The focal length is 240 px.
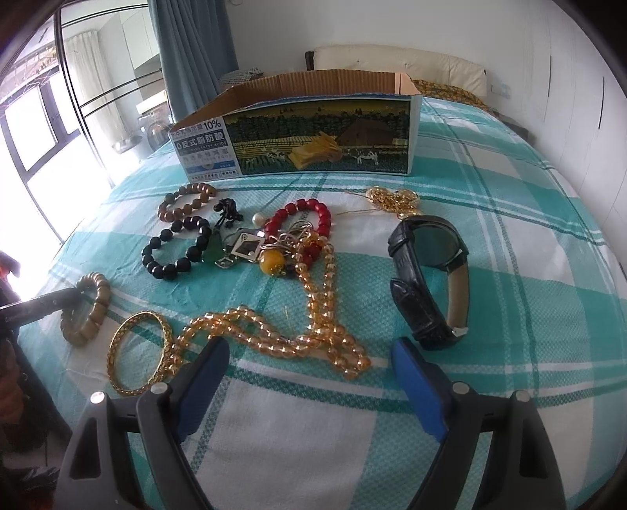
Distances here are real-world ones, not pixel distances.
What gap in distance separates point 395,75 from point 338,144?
211 millimetres

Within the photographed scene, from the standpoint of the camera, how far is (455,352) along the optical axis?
10.8 centimetres

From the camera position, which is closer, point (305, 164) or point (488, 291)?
point (488, 291)

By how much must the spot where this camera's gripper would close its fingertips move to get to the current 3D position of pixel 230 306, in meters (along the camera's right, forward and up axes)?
(-0.051, 0.018, 0.014)

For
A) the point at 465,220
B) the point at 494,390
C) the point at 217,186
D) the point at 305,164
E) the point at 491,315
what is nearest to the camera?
the point at 494,390

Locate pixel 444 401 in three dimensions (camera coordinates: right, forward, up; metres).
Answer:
(0.044, 0.061, -0.042)

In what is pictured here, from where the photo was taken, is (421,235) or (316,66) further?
(316,66)

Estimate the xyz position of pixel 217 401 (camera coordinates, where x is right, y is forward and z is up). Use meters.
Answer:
(-0.049, 0.108, -0.069)

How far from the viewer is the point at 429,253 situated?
136 mm

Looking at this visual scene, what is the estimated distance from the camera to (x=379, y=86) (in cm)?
28.4

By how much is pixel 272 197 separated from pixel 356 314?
0.142m

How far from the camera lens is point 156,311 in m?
0.153

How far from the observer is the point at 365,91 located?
0.296 m

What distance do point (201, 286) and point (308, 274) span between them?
79 mm

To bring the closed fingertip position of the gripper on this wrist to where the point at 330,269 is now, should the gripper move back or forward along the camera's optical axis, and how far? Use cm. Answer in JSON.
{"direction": "forward", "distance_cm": 2.2}

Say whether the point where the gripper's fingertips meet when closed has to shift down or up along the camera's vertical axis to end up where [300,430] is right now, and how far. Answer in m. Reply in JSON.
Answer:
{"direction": "down", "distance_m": 0.038}

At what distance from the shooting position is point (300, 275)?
14.7cm

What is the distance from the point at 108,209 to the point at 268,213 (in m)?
0.335

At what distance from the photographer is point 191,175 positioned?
0.877ft

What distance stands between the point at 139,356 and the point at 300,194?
0.628ft

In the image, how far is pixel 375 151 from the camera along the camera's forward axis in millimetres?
205

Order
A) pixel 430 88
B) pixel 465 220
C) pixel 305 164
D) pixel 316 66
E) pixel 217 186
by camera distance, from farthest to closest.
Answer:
pixel 316 66, pixel 430 88, pixel 217 186, pixel 305 164, pixel 465 220

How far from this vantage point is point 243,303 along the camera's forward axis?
0.147m

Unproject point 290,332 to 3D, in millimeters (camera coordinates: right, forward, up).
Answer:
(-10, 131, -34)

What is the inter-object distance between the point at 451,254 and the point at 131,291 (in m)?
0.247

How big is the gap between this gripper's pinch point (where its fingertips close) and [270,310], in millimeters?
30
